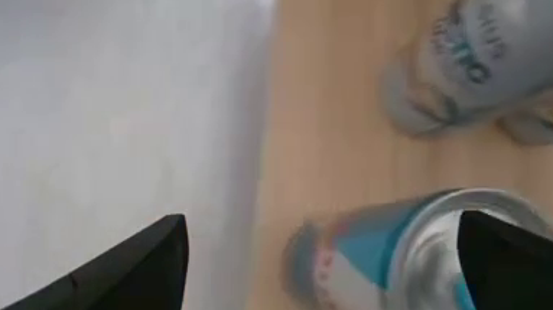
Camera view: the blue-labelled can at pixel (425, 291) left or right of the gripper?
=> right
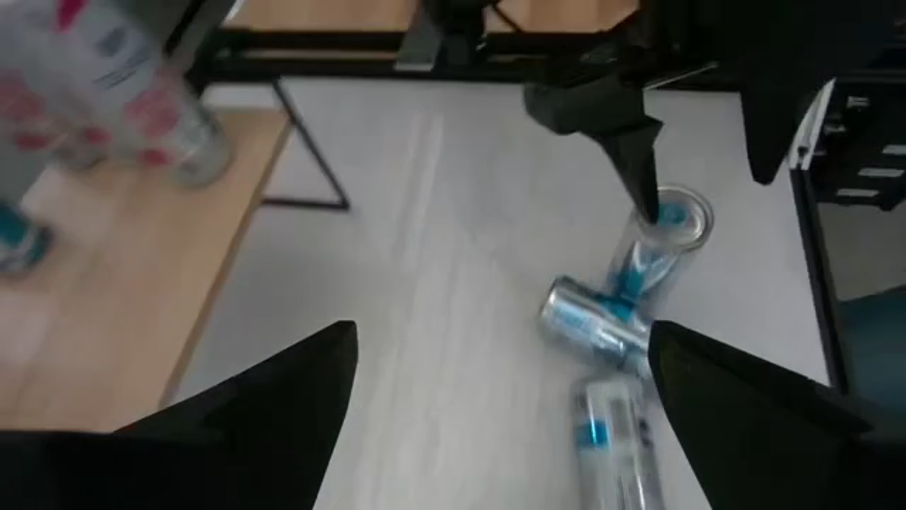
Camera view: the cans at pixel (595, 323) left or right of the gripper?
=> right
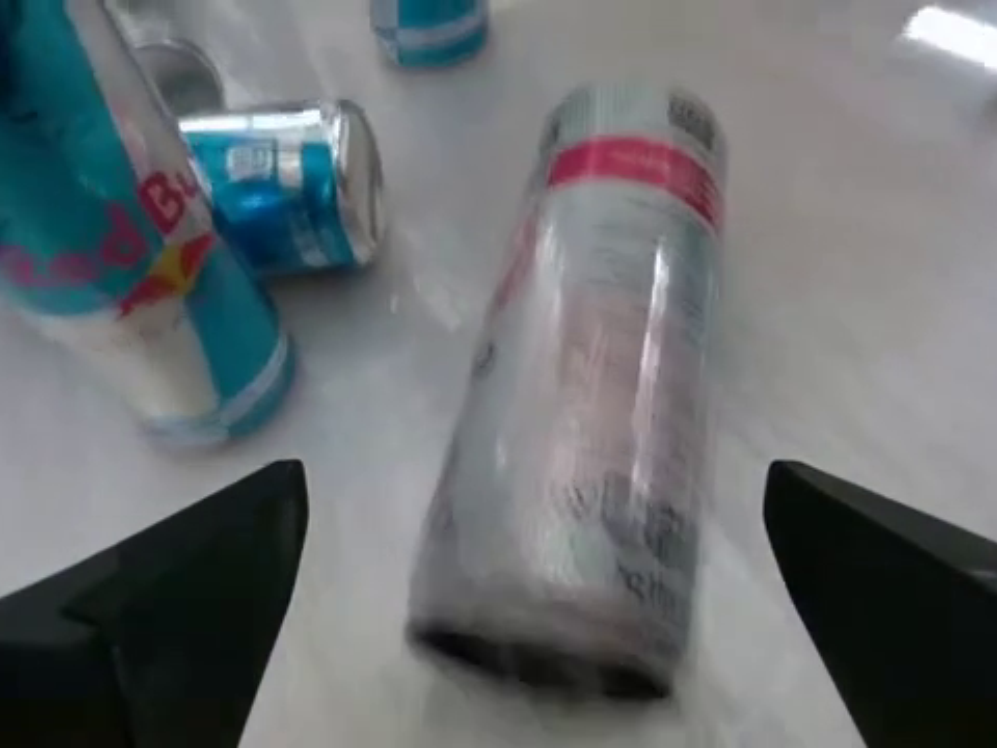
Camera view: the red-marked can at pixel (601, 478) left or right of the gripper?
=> right
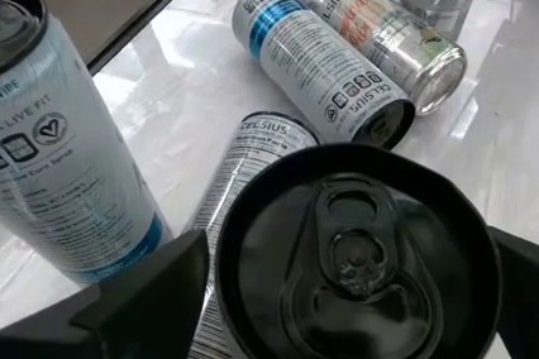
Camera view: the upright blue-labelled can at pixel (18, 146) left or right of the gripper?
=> left
